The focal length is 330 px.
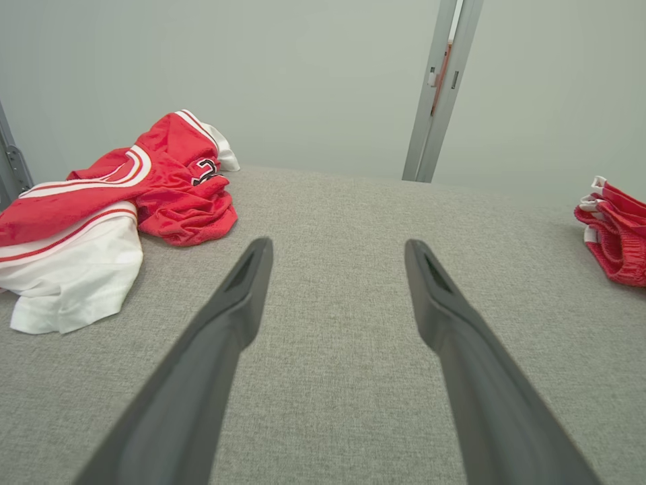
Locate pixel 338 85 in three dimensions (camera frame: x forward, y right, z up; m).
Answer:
(0.687, 0.033, 0.337)

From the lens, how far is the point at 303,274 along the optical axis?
0.918 feet

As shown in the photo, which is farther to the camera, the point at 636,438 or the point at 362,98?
the point at 362,98

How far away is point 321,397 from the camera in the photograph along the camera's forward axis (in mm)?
201

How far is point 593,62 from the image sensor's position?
0.632 m

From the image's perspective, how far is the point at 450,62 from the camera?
0.651 m

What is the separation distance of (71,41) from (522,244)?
0.921 meters

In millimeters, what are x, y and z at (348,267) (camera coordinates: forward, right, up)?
(293, 23, -22)

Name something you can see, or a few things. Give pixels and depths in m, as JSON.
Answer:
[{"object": "jersey", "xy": [110, 198], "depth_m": 0.280}]

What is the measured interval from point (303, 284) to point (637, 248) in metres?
0.306

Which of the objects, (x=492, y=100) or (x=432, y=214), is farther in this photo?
(x=492, y=100)

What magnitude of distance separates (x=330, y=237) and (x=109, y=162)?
0.288 m

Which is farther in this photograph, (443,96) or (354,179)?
(443,96)

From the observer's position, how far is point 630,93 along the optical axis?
65.8 cm

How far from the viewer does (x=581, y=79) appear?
2.135 feet

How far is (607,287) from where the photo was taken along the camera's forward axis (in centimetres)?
29.6

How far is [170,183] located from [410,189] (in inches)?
11.90

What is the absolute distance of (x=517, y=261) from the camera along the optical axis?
320 mm
